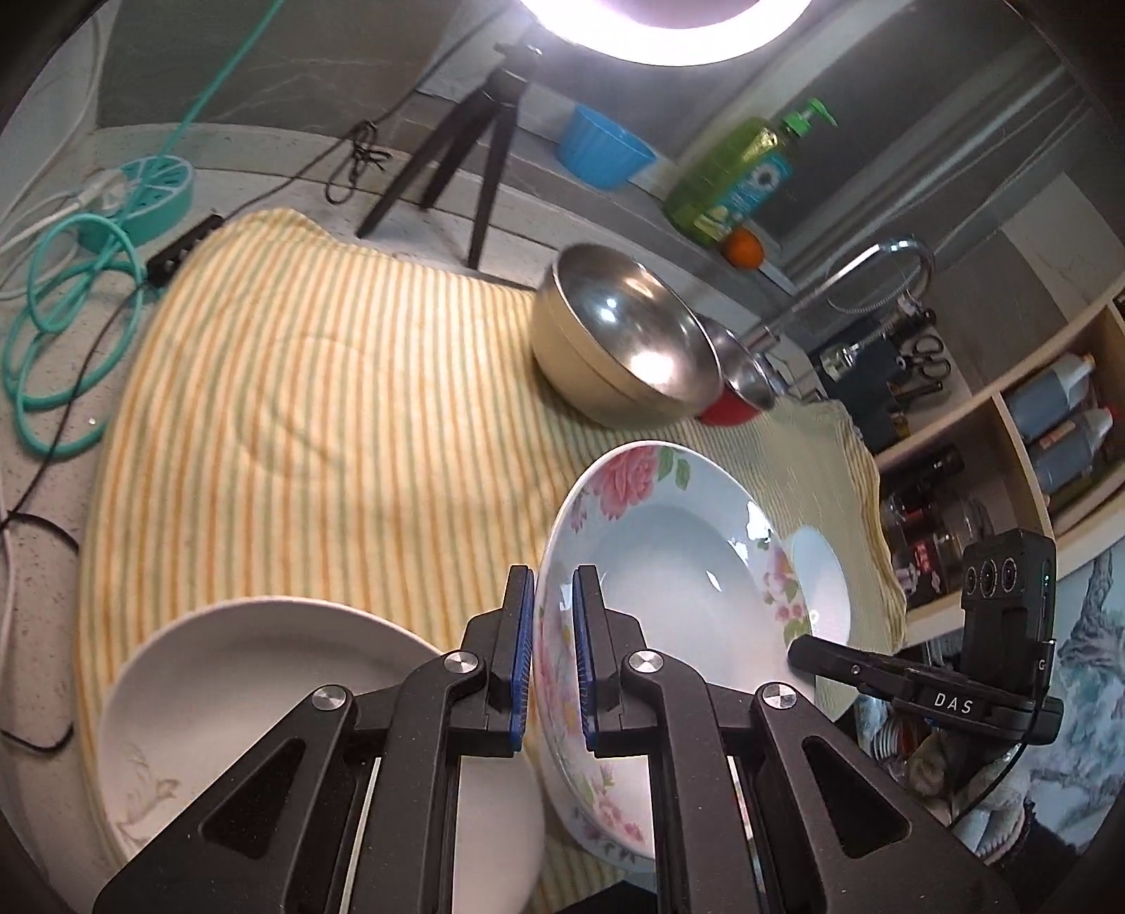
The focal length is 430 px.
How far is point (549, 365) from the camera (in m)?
0.257
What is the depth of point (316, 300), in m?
0.217
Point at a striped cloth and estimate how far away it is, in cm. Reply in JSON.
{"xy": [296, 394], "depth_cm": 18.8}
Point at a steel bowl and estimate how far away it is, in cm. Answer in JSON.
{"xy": [626, 338], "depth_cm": 31.5}
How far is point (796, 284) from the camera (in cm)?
72.7
